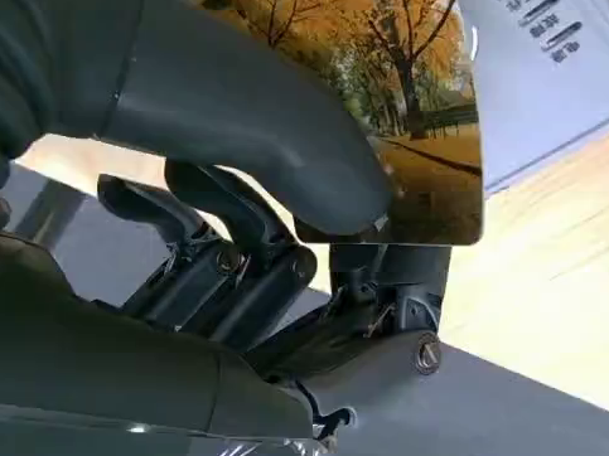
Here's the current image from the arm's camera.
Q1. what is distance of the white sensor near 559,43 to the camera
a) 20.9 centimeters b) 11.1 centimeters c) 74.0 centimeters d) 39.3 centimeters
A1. b)

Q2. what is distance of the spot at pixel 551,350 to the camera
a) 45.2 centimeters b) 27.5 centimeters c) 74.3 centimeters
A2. b)

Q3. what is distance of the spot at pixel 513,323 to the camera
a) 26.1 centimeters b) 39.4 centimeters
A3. a)

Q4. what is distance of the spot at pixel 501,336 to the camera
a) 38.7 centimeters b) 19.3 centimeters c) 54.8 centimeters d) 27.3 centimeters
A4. d)

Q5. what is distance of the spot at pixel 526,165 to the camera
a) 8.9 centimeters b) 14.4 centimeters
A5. b)

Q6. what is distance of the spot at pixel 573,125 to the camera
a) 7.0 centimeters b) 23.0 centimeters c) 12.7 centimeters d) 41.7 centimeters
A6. c)

